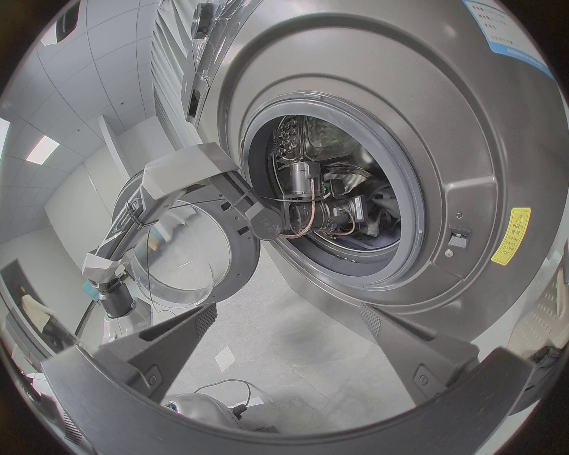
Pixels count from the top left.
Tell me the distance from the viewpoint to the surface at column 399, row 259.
around 15.3 cm
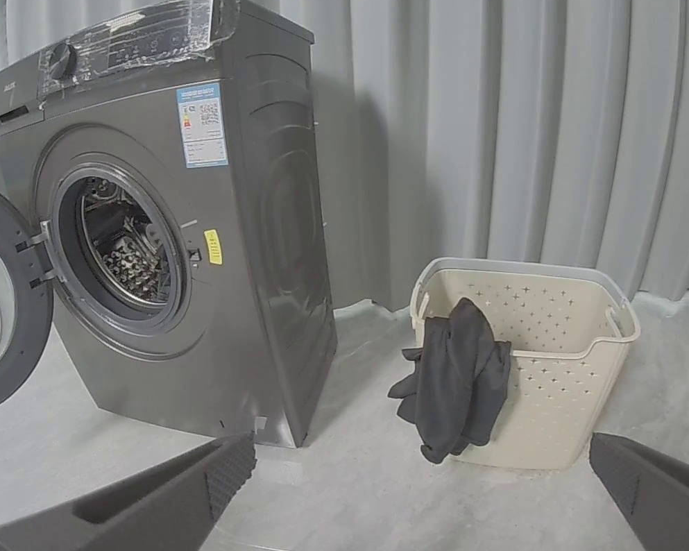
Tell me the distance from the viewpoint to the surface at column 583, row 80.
around 77.6 cm
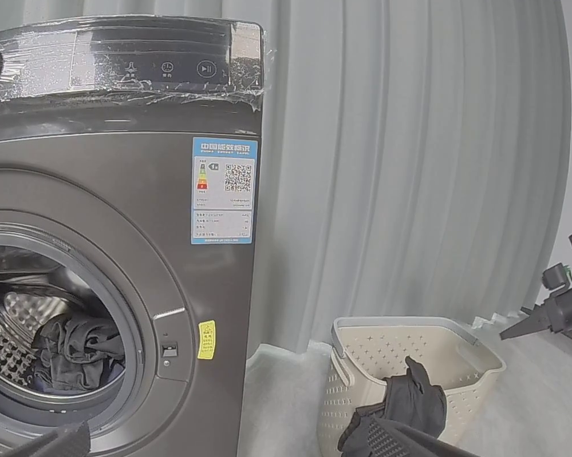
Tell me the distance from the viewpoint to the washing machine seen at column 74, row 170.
around 24.7 cm
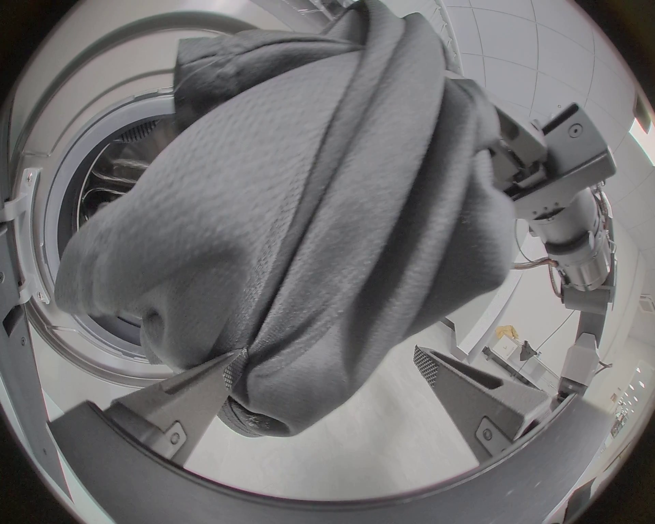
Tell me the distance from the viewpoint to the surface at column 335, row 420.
around 47.8 cm
